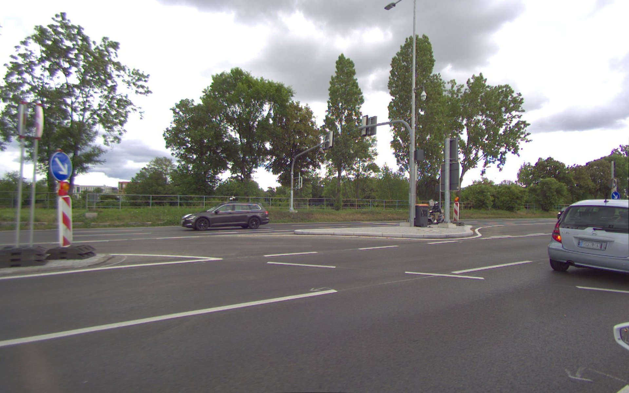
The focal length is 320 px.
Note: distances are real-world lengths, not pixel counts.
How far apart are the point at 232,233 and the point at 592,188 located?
89.5 meters

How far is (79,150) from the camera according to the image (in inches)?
1046

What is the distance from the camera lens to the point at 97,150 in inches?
1076

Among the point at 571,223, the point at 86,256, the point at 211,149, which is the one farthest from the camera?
the point at 211,149

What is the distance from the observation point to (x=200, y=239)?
11.4 metres

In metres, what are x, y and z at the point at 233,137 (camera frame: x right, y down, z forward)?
(-7.93, -5.58, 30.65)

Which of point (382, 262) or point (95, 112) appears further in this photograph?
point (95, 112)

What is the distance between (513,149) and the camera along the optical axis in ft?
158

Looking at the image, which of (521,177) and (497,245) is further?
(521,177)

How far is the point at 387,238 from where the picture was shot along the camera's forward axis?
11868 millimetres

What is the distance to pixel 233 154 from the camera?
3652 centimetres

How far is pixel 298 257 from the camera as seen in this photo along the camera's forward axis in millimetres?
8055

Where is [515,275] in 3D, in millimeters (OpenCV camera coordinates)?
(4066, 1512, 6601)

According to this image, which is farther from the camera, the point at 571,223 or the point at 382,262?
the point at 382,262

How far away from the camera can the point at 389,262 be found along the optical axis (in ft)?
25.1

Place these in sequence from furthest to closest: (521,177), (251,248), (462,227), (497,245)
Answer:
(521,177)
(462,227)
(497,245)
(251,248)

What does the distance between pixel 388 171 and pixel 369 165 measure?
23.4 feet

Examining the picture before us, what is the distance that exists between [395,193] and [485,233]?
118 feet

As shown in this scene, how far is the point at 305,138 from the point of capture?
33.4 metres

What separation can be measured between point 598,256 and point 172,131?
30.6 metres

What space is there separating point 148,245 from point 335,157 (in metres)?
23.1

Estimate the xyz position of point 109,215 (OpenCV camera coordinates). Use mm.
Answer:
(-13818, 1106, 21542)

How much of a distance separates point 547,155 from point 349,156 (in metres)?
55.4
